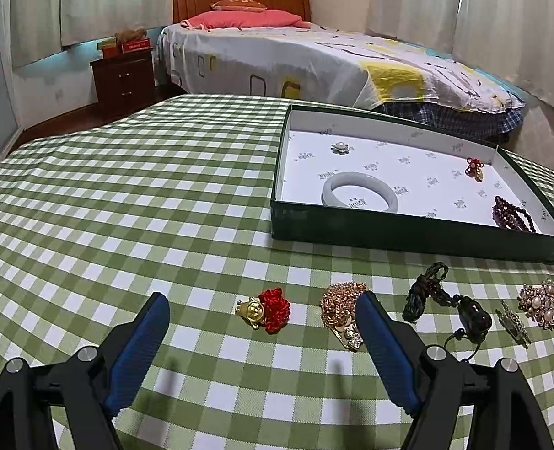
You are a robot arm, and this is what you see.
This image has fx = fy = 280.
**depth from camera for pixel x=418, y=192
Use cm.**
Looks like 26 centimeters.

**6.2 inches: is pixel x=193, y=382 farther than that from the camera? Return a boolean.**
false

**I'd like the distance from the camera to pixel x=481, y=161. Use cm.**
That's 34 centimeters.

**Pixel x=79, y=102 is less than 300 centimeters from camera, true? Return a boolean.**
true

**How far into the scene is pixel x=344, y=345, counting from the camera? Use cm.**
It's 15 centimeters away.

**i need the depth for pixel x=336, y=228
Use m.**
It's roughly 0.19 meters from the lens.

